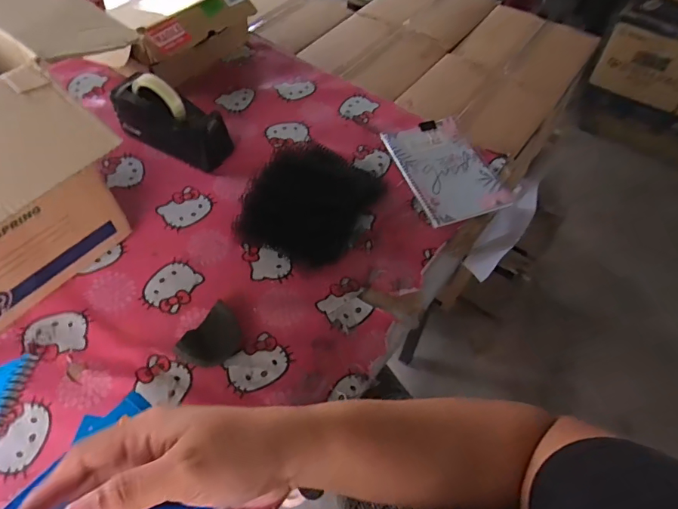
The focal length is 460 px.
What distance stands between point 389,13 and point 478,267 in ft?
2.234

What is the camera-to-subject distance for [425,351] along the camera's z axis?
1422 mm

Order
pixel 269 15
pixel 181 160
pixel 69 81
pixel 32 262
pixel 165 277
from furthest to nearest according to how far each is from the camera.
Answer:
pixel 269 15 → pixel 69 81 → pixel 181 160 → pixel 165 277 → pixel 32 262

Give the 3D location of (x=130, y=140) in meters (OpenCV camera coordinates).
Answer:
(-0.379, -0.208, 0.838)

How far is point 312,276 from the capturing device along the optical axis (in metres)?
0.690

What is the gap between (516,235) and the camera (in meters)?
1.086

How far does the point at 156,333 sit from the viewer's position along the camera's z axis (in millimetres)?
635

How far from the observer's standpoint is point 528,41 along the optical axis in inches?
42.98

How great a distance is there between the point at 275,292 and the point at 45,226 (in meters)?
0.311

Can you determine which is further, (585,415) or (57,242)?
(585,415)

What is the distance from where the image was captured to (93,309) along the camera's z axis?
0.651 metres

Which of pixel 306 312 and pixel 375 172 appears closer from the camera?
pixel 306 312

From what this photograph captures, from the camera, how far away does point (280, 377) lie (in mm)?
606

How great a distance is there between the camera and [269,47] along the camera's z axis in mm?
1013

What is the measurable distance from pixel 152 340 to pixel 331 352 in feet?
0.800

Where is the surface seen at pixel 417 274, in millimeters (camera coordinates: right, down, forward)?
(118, 30, 695)

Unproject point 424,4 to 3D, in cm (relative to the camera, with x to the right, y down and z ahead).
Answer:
(22.1, -64.4, 118.8)

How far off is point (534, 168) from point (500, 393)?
0.713m

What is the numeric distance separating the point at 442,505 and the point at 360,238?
464 mm

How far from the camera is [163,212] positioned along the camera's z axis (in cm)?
75.6

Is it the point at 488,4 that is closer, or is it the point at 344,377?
the point at 344,377

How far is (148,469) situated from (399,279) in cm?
50.7

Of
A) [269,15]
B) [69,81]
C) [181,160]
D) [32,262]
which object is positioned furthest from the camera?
[269,15]
